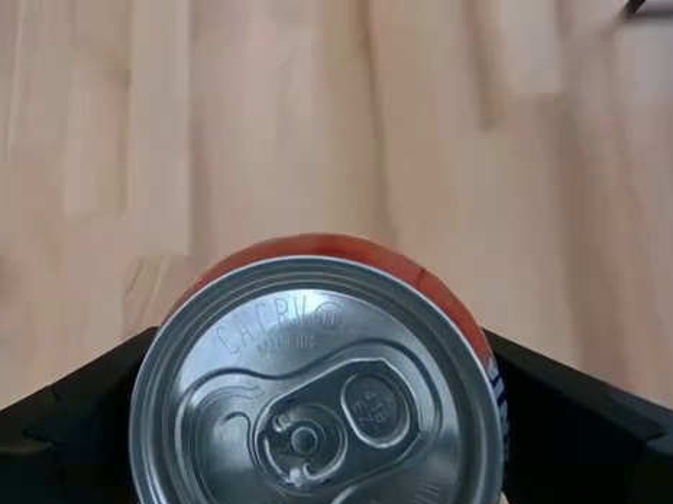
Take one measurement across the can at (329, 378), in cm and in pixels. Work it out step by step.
Actual span ≈ 5.7 cm
Endpoints: (138, 378), (498, 378)
Apparent span = 498 − 138 = 360 px
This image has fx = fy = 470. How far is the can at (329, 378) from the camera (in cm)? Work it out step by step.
Depth = focal length × actual span ÷ apparent span = 470 × 5.7 ÷ 360 = 7.4 cm
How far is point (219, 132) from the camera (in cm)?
34.2
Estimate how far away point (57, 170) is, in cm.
34.2
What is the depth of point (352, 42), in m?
0.352
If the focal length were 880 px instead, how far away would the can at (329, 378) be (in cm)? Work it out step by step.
Depth = focal length × actual span ÷ apparent span = 880 × 5.7 ÷ 360 = 13.9 cm
